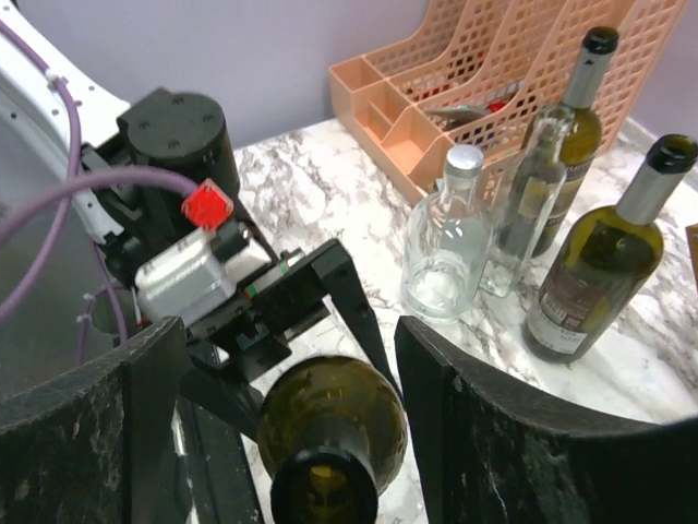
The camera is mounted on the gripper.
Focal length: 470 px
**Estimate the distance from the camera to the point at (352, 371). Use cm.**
about 18.9 centimetres

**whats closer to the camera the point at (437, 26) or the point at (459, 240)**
the point at (459, 240)

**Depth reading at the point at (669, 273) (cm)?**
about 62.9 centimetres

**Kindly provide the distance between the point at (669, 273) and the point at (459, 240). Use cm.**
about 32.7 centimetres

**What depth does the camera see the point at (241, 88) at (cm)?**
about 77.4 centimetres

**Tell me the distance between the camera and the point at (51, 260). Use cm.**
about 68.1 centimetres

